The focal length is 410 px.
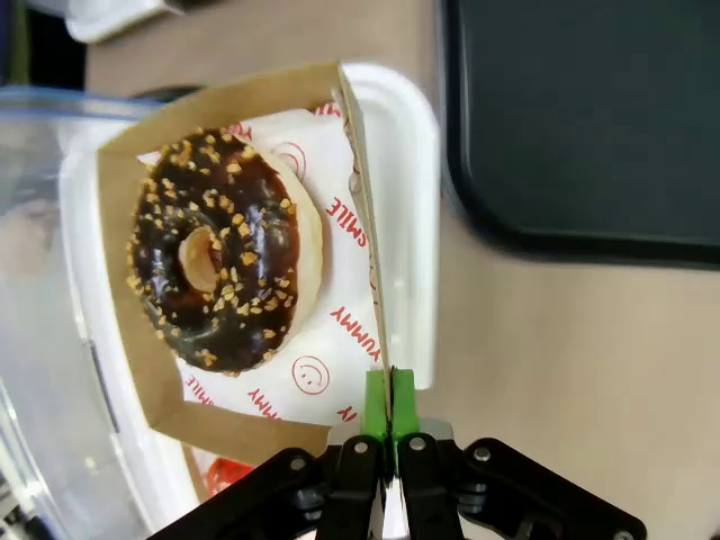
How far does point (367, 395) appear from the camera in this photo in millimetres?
124

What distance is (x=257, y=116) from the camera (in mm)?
145

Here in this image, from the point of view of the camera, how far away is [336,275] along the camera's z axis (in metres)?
0.150

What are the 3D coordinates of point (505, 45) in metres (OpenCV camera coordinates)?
(0.080, -0.127, 0.190)

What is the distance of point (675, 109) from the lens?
17.0cm

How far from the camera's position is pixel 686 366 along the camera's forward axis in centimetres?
19.9

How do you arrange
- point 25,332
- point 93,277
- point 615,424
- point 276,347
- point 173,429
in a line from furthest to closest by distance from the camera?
1. point 93,277
2. point 25,332
3. point 615,424
4. point 173,429
5. point 276,347

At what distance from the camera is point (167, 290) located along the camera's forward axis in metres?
0.143

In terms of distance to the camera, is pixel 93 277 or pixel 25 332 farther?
pixel 93 277

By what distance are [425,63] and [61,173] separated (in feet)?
0.991

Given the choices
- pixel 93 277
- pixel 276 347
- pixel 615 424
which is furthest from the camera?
pixel 93 277

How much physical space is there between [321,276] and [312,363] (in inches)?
1.46

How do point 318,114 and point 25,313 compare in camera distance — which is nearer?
point 318,114

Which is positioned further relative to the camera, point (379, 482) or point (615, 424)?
point (615, 424)

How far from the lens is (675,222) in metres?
0.185

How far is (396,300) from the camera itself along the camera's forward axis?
0.747 feet

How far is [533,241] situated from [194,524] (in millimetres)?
205

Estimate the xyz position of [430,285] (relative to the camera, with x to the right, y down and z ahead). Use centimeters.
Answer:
(3.8, 0.5, 21.6)

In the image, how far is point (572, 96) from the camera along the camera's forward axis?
0.614ft

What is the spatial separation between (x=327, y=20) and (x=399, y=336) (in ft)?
0.637

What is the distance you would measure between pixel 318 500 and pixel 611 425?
226 millimetres

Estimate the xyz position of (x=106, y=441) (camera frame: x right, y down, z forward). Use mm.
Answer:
(-255, 166, 330)

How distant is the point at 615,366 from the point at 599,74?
173 mm
